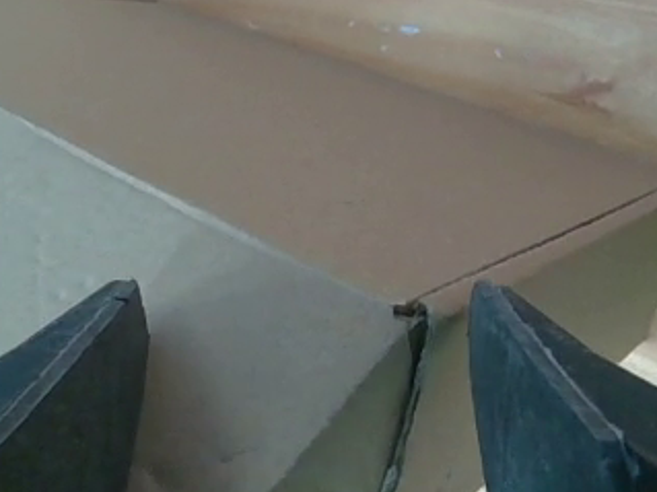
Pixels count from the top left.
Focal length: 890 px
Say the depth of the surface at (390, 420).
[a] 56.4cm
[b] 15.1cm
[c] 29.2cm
[b]
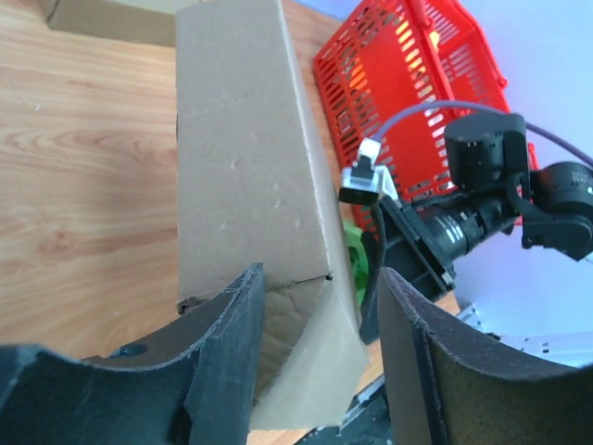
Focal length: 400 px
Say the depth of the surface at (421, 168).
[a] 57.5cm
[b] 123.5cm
[a]
